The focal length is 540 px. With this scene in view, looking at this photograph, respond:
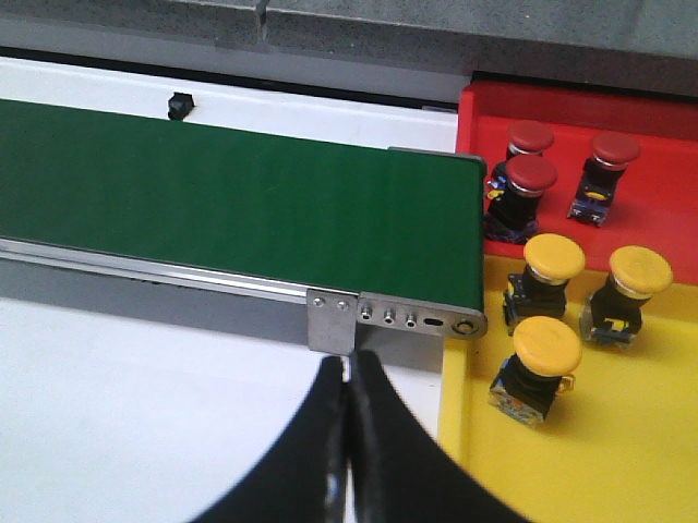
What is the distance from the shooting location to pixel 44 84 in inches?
24.28

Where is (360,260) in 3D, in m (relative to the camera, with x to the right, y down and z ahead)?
(0.010, 0.008, 0.353)

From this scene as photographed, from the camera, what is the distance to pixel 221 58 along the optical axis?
607 mm

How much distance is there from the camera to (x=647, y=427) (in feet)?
1.143

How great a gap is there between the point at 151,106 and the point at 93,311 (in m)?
0.275

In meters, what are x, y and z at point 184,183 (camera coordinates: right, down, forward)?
(-0.119, -0.049, 0.400)

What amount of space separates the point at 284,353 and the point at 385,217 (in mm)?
121

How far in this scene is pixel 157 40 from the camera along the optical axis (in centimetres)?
60.6

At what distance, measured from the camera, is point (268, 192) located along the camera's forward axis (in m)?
0.396

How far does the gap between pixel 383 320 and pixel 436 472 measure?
0.871 feet

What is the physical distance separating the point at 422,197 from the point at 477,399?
0.480 ft

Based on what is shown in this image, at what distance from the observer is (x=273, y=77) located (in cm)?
61.7

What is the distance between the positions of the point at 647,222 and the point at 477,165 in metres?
0.177

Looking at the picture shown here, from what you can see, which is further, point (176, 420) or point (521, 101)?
point (521, 101)

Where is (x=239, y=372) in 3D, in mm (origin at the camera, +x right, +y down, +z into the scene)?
(-74, 86, 374)

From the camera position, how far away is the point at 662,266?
1.132ft

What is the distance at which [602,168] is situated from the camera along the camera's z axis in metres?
0.435

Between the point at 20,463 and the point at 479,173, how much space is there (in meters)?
0.367

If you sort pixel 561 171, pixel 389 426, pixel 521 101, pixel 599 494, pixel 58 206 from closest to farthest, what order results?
pixel 389 426, pixel 599 494, pixel 58 206, pixel 561 171, pixel 521 101

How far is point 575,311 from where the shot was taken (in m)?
0.413

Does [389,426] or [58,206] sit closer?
[389,426]

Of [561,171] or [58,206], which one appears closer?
[58,206]

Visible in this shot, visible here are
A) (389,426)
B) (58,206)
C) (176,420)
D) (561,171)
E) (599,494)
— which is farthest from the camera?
(561,171)
